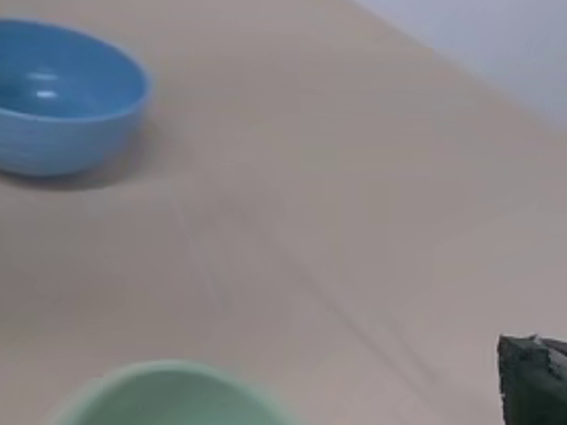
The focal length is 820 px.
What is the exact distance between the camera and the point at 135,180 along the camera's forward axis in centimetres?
46.9

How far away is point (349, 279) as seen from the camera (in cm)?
46.2

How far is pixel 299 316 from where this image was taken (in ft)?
1.367

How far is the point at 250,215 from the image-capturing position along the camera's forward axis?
0.483 metres

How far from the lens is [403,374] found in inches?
15.96

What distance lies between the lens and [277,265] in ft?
1.477

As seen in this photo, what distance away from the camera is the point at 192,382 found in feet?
0.797

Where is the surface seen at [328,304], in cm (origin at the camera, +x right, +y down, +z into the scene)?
(2.3, 4.9, 43.4)

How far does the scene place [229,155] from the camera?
1.757 feet

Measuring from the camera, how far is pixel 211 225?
460 mm
